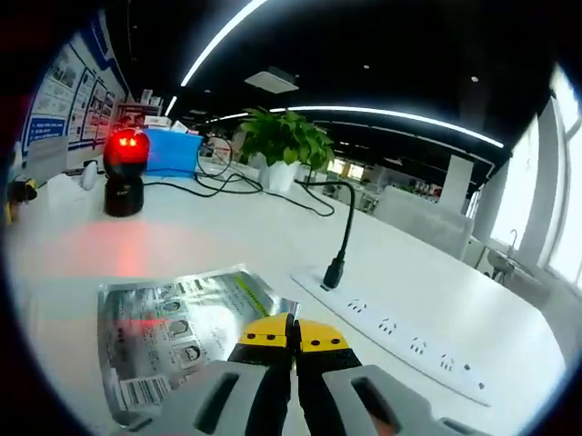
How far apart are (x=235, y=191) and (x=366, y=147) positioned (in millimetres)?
5138

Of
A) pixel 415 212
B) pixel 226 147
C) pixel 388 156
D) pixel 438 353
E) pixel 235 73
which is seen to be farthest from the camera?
pixel 388 156

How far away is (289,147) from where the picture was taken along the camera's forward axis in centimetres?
59.2

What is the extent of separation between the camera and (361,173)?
497.3 centimetres

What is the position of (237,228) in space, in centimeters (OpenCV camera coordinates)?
(-10.6, 0.6, 30.5)

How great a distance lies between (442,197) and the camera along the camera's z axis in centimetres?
383.9

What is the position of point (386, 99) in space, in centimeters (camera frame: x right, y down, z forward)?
(157.5, -234.1, 279.4)

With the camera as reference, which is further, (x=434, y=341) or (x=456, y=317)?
(x=456, y=317)

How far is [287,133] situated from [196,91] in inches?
230.69

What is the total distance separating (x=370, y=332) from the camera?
0.156 m

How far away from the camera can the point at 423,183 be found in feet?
14.501

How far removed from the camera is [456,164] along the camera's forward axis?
11.548ft

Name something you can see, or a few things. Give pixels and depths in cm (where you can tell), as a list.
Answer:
- red-lit scanner [125, 173]
- white table [227, 232]: 28.1 cm
- silver packet [182, 329]: 10.2 cm

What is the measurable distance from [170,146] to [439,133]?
15.323 feet

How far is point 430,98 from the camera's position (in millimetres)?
2100

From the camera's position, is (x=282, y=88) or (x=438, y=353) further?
(x=282, y=88)

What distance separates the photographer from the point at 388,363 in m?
0.120

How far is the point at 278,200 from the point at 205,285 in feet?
1.427
